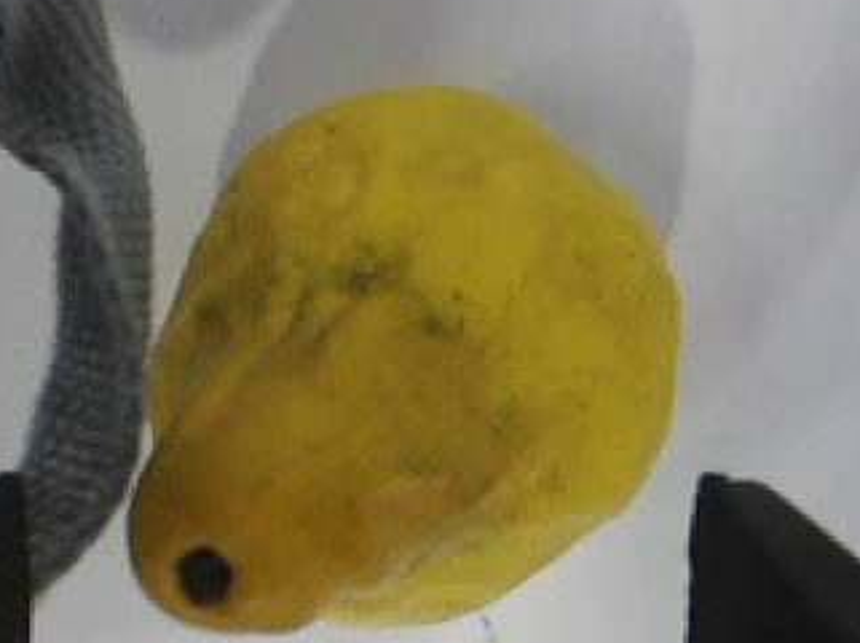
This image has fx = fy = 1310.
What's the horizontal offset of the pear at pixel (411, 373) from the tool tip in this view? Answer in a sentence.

Measured sideways from the fingers, the position of the pear at pixel (411, 373) is 8 mm right.

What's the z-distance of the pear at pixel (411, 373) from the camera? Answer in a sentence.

In camera coordinates, the pear at pixel (411, 373) has a depth of 153 mm.

